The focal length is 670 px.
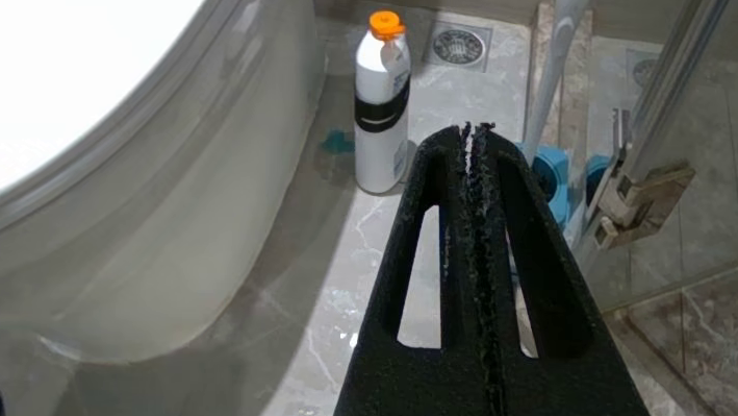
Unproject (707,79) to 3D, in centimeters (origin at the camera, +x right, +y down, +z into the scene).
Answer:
(20.8, -7.9, 39.6)

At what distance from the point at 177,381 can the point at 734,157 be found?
22.82 inches

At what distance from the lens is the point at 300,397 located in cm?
71.3

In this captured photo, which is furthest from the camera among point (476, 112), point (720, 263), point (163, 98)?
point (476, 112)

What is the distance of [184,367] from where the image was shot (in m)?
0.736

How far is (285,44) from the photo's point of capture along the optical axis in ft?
2.164

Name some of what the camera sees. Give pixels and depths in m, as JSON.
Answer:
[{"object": "orange cap", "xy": [385, 25], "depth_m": 0.672}, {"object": "toilet bowl", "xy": [189, 223], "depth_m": 0.624}]

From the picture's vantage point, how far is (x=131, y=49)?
417 mm

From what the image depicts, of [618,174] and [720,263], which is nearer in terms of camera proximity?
[618,174]

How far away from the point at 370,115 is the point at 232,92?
0.846 feet

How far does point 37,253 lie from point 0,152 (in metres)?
0.070

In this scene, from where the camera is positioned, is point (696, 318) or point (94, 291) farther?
point (696, 318)

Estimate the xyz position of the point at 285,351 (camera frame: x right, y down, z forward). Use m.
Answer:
(-0.089, 0.156, 0.743)

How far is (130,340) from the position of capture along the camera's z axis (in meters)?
0.687

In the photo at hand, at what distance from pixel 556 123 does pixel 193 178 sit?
19.40 inches

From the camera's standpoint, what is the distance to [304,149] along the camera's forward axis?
906 mm

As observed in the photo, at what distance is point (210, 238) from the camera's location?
2.222 ft

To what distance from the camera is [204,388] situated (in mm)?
722
